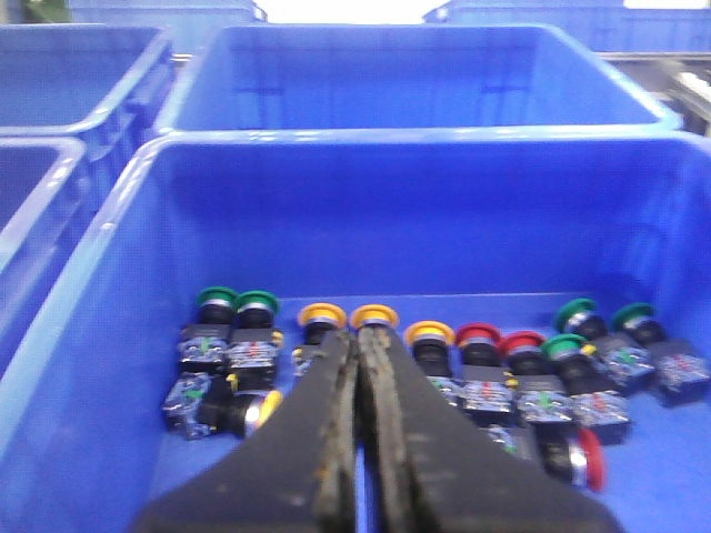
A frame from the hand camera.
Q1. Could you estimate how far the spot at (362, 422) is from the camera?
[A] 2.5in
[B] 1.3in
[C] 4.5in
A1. [C]

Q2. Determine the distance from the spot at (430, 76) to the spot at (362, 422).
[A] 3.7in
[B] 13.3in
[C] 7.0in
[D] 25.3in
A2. [D]

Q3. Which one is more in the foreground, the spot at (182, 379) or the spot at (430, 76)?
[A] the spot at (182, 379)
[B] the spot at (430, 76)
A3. [A]

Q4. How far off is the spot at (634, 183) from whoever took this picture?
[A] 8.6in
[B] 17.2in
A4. [B]

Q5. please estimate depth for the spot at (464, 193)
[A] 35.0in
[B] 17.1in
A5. [B]

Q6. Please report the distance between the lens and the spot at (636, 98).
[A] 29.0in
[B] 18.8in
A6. [B]

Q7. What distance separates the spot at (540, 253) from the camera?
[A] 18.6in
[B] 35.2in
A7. [A]

